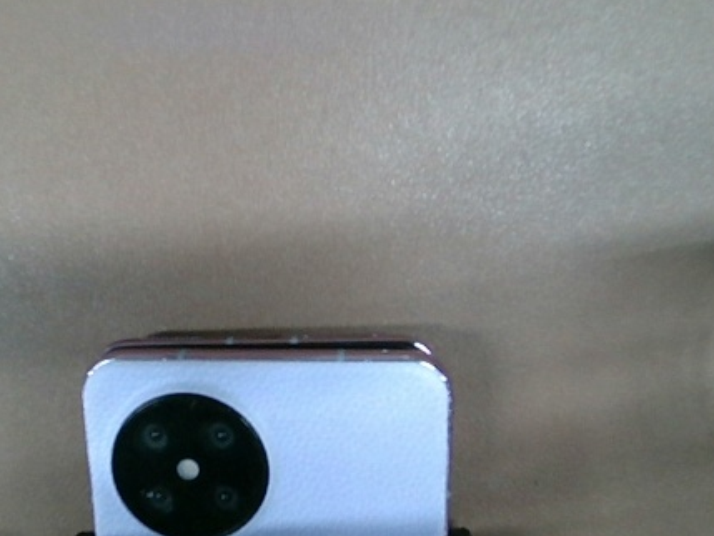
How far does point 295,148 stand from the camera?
5.60 inches

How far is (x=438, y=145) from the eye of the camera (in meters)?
0.144

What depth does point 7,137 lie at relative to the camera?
0.139 metres

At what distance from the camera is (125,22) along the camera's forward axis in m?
0.139

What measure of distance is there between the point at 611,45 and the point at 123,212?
0.111 m

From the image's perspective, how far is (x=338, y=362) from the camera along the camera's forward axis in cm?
12.1

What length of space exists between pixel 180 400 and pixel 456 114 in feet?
0.274

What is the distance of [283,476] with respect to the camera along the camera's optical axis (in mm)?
123

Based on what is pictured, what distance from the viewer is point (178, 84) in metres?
0.140

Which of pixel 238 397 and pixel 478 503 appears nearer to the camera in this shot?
pixel 238 397

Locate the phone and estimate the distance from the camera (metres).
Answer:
[270, 496], 0.123 metres

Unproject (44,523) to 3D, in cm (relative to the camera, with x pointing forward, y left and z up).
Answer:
(14.4, 7.5, -6.1)

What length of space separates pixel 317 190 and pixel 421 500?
69 millimetres

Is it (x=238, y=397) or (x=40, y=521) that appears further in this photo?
(x=40, y=521)

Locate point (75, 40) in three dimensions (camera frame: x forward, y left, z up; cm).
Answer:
(13.9, 6.1, 4.9)

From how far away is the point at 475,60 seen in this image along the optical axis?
0.143m

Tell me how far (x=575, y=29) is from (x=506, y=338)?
68 millimetres
